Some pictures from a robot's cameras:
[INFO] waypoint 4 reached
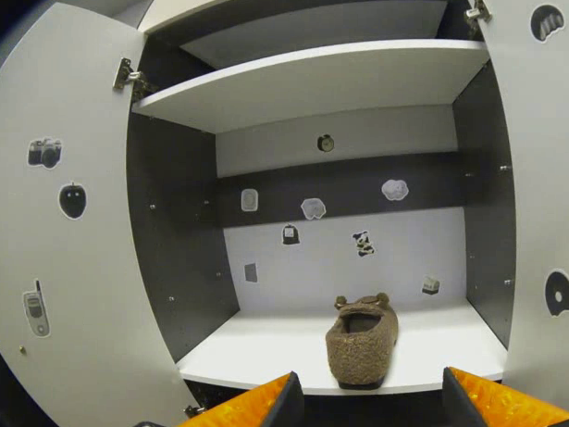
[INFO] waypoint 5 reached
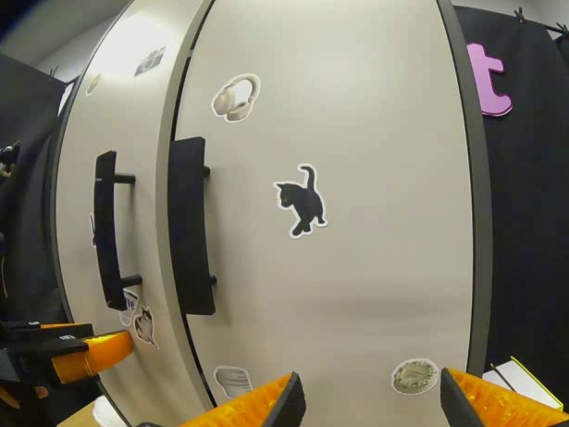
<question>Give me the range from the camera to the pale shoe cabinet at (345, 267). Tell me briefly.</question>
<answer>The pale shoe cabinet at (345, 267) appears at a camera distance of 21.4 centimetres.</answer>
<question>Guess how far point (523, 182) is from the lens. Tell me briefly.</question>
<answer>The camera sees point (523, 182) at a depth of 53.8 centimetres.</answer>
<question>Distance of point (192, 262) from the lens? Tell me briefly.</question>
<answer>Measured from the camera, point (192, 262) is 20.4 centimetres away.</answer>
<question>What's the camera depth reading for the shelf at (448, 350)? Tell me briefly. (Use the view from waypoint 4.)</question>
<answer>The shelf at (448, 350) sits 33.1 centimetres from the camera.</answer>
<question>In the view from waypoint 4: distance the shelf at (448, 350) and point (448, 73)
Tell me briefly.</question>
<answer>As the crow flies, the shelf at (448, 350) to point (448, 73) is 47.2 centimetres.</answer>
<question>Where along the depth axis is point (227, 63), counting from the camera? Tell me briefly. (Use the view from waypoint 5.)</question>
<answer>The depth of point (227, 63) is 24.7 centimetres.</answer>
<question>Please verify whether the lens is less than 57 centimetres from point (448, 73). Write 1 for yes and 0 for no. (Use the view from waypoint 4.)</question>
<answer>1</answer>
